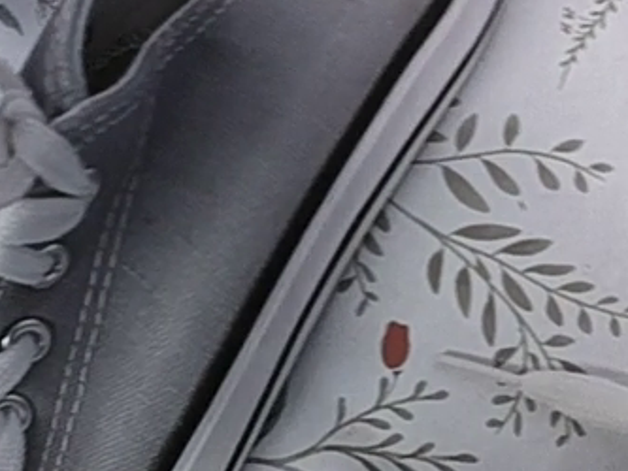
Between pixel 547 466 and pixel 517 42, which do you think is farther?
pixel 517 42

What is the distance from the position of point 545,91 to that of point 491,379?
0.200ft

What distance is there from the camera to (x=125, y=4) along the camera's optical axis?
100 millimetres

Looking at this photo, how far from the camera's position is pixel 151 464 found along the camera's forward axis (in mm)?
115

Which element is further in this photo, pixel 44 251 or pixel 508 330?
pixel 508 330

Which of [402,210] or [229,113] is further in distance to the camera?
[402,210]

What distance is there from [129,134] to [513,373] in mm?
84

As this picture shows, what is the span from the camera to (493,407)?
0.120 m

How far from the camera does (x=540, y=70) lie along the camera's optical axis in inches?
5.11

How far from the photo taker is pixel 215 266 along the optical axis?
11.2 centimetres

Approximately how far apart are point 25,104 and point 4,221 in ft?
0.062

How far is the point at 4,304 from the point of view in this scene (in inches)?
3.98

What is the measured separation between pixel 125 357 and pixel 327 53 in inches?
2.58

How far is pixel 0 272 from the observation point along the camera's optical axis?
0.095m

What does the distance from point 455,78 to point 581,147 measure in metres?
0.030

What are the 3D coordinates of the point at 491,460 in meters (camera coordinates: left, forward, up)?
(-0.035, 0.117, -0.044)

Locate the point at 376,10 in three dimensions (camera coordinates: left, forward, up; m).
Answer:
(-0.011, 0.110, 0.040)

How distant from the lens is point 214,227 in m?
0.111

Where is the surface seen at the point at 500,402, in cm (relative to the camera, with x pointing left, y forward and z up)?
(-3.6, 11.9, -3.3)

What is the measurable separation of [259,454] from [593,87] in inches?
4.20

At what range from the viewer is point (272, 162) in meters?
0.110
